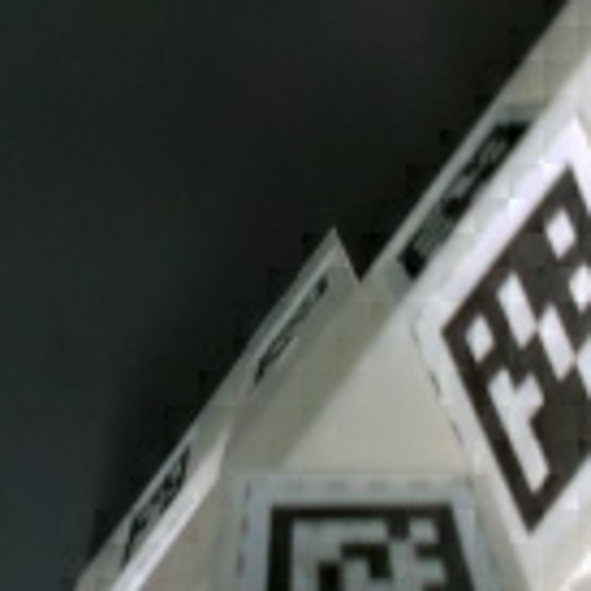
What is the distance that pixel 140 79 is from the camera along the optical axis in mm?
182

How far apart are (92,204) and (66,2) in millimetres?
30

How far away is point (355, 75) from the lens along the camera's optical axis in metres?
0.182

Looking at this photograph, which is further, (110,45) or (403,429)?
(110,45)

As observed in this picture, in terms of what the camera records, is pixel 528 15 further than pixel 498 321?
Yes

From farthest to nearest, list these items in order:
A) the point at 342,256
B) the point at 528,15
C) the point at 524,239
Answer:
the point at 528,15 → the point at 342,256 → the point at 524,239

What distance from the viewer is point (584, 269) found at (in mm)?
85

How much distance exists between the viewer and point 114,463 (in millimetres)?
191

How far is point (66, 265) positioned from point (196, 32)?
0.050 metres

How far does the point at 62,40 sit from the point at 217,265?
52 millimetres

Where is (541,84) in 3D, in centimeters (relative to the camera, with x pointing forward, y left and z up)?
(9.4, -3.4, 1.6)

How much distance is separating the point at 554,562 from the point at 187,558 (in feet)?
0.163

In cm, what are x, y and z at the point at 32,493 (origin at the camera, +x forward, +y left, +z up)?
(19.1, 7.3, -3.1)

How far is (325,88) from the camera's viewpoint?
0.182 metres

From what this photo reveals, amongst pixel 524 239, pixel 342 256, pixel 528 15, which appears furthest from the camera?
pixel 528 15

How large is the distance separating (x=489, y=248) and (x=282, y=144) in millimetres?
104

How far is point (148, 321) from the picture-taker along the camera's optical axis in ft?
0.614

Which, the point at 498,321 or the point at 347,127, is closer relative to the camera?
the point at 498,321

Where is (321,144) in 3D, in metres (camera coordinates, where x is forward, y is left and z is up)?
(0.183, -0.007, 0.023)

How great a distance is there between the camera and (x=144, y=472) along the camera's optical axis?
19.1 centimetres

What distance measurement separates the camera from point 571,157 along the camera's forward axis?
8.4 cm

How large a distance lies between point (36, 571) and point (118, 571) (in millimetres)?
40

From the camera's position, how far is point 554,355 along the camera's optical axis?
85 mm
